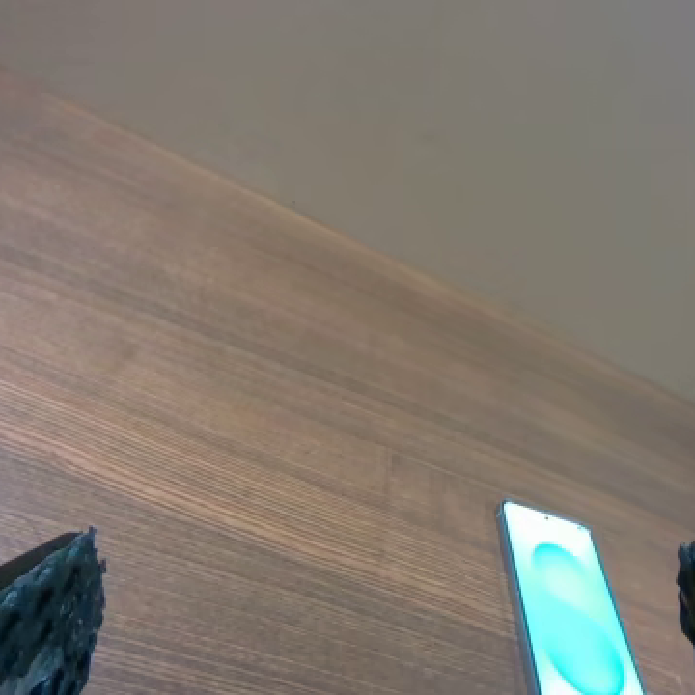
[INFO] remaining stroke from the gripper tips to the phone: 6.3in
[INFO] vertical error from the gripper axis to the phone, wrist view: 8.3in down
[INFO] gripper lateral delta to the phone: 3.5in to the right
